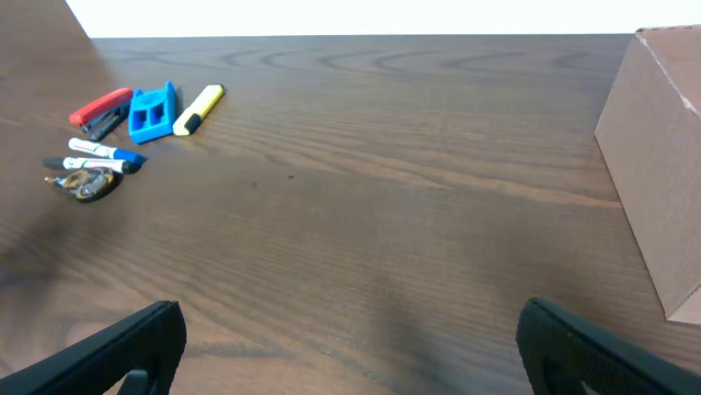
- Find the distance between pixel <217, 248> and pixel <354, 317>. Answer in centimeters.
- 14.0 cm
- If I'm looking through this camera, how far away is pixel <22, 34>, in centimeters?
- 98.0 cm
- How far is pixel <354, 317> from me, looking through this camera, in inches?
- 9.7 in
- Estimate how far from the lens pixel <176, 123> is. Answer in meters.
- 0.452 m
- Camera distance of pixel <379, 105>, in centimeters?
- 43.8 cm
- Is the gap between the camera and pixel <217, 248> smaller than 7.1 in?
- no
